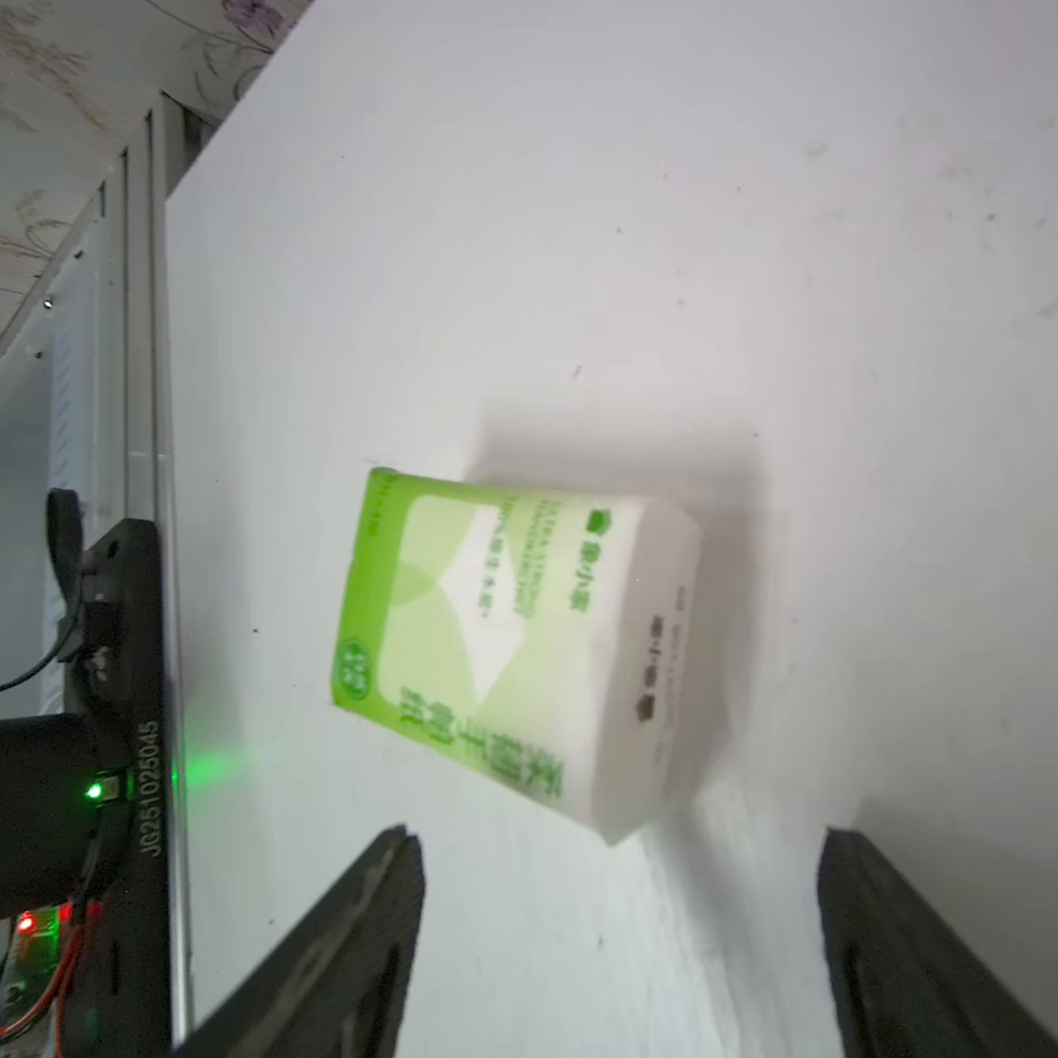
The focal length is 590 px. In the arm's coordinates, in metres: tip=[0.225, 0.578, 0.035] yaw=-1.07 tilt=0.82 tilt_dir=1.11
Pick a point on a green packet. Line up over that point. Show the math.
Green packet: pixel (517, 597)
Where the gripper would land: (669, 827)
Gap right in the image ≈ -0.017 m
Gap up in the image ≈ 0.040 m
Image right, in the arm's axes = (cos(yaw), sin(yaw)) = (cos(-1.07), sin(-1.07)) = (0.480, -0.877)
Image up, in the arm's axes = (-sin(yaw), cos(yaw)) = (0.877, 0.480)
Move = gap right × image right + gap up × image up = -0.017 × (0.480, -0.877) + 0.040 × (0.877, 0.480) = (0.027, 0.034) m
Goal = tip + move = (0.225, 0.578) + (0.027, 0.034) = (0.252, 0.612) m
Length of the move = √(0.027² + 0.034²) = 0.043 m
Lined up before moving (within 0.02 m)? 0.043 ≥ 0.02, so no
